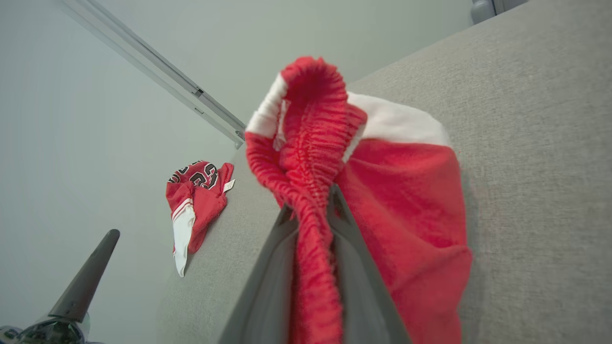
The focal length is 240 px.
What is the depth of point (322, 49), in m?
0.724
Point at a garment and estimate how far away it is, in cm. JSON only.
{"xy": [196, 198], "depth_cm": 48.8}
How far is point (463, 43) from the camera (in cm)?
28.6
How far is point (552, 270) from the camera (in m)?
0.126
